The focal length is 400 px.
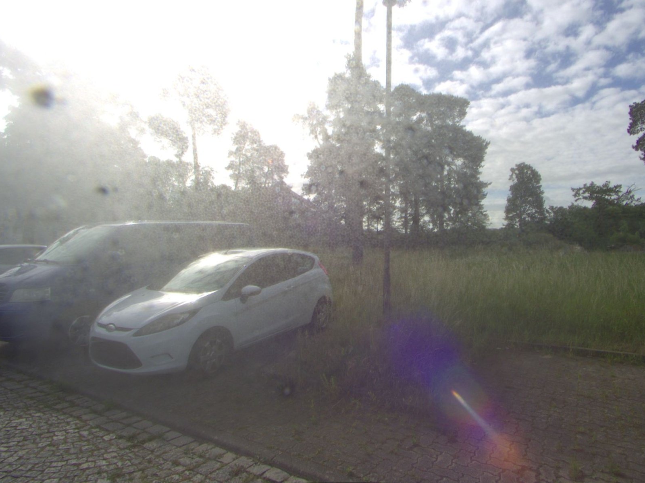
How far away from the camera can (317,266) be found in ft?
23.0

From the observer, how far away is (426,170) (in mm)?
51569

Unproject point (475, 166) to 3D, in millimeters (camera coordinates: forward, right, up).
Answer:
(46731, 18406, 8716)

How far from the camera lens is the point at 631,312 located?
20.0ft

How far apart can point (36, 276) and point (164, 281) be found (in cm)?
169

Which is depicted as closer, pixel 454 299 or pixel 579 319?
pixel 454 299

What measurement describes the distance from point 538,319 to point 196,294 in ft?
17.7

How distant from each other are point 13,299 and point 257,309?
3.32m

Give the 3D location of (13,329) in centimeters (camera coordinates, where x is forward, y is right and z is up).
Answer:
(551, -410, -112)

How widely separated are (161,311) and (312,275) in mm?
2692

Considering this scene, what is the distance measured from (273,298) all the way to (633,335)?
5.31 m

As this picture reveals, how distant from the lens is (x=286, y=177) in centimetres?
6369

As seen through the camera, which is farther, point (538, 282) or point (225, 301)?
point (538, 282)

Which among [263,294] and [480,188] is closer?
[263,294]

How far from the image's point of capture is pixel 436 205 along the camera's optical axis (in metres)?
53.9

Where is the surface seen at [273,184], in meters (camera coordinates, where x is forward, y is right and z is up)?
(61.96, -7.41, 8.43)

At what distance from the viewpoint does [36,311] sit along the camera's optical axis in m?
5.55

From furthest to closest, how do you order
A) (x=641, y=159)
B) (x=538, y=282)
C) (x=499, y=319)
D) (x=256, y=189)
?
1. (x=256, y=189)
2. (x=641, y=159)
3. (x=538, y=282)
4. (x=499, y=319)

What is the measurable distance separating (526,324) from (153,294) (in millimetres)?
5691

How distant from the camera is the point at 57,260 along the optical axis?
624 centimetres

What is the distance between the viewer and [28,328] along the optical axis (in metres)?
5.50

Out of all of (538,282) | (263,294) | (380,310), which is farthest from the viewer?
(538,282)

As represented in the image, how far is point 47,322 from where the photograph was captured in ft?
18.5
